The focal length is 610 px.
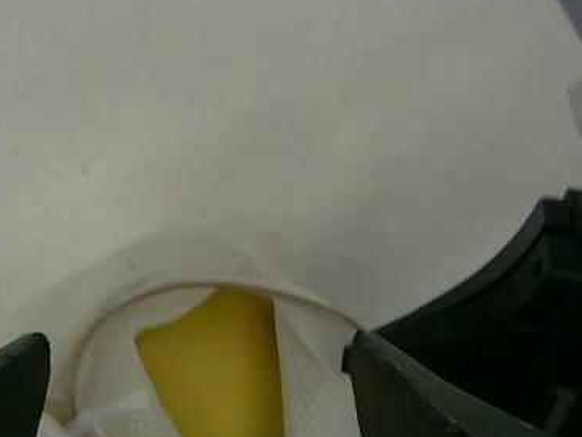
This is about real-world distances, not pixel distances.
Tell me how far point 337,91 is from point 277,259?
13.8 centimetres

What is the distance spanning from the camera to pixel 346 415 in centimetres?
33.5

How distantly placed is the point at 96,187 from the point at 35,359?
0.851ft

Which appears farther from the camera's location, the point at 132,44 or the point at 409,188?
the point at 409,188

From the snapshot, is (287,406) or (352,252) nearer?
(287,406)

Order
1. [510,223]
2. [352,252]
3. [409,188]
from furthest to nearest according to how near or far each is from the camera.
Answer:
[510,223]
[409,188]
[352,252]

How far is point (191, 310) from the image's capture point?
32.8cm

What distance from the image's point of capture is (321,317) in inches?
12.77

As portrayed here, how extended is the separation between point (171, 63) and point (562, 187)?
0.353 meters

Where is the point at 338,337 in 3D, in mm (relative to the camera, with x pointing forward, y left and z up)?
(325, -25, -63)

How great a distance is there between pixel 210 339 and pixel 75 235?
108 mm

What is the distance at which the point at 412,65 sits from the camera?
499mm

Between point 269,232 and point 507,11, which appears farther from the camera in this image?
point 507,11

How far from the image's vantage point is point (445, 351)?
27.8 cm

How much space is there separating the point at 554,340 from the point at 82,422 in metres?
0.214

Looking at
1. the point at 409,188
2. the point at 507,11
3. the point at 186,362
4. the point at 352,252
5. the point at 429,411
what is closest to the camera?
the point at 429,411

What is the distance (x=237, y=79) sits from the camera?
429 mm

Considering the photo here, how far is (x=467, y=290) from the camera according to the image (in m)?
0.272

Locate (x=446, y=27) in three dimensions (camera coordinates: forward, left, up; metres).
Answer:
(0.523, -0.129, 0.159)

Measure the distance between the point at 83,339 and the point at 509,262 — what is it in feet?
0.781

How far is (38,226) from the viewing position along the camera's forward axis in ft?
1.159

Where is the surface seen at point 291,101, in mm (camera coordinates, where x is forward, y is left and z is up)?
(445, 0, 84)

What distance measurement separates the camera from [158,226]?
38.6 cm
